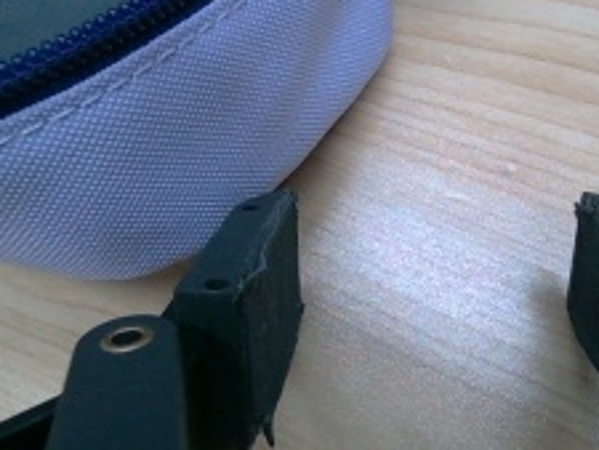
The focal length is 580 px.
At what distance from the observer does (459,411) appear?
95 millimetres

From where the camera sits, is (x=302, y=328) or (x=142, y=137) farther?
(x=302, y=328)

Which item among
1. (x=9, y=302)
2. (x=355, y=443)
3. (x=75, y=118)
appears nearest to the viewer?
(x=75, y=118)

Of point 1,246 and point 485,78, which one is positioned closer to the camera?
point 1,246

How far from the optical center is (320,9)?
3.94 inches

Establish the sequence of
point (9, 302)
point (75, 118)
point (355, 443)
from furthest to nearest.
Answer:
point (9, 302), point (355, 443), point (75, 118)

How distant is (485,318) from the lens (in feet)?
0.336

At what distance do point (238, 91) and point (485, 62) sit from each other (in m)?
0.070

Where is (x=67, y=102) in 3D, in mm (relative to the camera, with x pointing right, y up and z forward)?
(-27, 15, 73)

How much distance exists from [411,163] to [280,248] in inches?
1.91

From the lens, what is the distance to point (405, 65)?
135 millimetres

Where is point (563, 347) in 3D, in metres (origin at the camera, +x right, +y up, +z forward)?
(0.047, -0.022, 0.098)

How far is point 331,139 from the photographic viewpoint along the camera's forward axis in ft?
0.418

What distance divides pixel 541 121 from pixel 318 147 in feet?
0.164

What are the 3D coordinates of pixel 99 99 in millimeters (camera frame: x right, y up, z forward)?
(-24, 15, 75)

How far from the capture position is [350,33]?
0.112 metres

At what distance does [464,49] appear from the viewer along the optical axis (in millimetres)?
135

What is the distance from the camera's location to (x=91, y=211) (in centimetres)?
8.5

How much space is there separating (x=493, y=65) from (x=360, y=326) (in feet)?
0.233

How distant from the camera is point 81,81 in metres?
0.074

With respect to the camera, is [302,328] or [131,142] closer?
[131,142]

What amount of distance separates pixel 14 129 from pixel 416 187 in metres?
0.073

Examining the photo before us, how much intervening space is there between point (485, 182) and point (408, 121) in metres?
0.023
